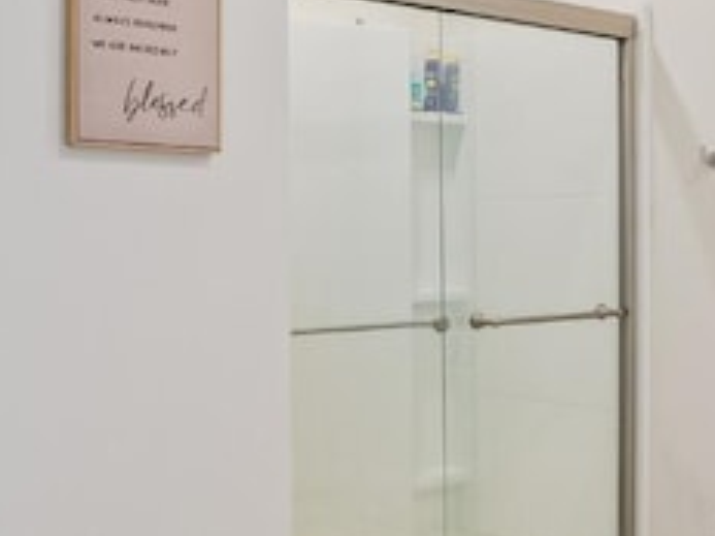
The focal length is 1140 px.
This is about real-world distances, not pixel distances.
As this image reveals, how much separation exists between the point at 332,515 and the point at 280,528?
61 centimetres

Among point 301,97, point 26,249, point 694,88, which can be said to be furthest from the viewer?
point 694,88

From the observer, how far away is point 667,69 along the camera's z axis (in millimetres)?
3335

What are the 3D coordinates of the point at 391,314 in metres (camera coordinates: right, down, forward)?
(0.09, 0.12, 3.00)

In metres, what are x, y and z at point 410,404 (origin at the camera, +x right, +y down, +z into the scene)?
(0.14, 0.36, 3.07)

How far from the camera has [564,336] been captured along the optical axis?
337cm

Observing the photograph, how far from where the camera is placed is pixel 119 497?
2092 millimetres

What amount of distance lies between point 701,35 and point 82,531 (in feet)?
7.24

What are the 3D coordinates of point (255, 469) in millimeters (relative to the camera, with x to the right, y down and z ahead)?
(-201, 395, 2286)

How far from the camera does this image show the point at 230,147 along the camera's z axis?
7.23 ft

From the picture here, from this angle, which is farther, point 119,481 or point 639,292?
point 639,292

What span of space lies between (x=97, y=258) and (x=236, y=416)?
437mm

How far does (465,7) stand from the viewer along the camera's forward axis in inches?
119

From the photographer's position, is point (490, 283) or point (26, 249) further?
point (490, 283)

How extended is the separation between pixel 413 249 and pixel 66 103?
49.9 inches

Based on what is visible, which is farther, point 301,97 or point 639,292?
point 639,292

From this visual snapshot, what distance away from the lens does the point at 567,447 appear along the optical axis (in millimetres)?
3411

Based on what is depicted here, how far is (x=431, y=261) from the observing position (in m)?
3.08

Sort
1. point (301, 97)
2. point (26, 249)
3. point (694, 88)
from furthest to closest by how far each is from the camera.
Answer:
point (694, 88)
point (301, 97)
point (26, 249)

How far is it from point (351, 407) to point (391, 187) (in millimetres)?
576

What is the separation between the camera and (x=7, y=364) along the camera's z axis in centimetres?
195

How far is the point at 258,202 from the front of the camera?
2.25 metres

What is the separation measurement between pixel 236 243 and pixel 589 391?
5.21ft
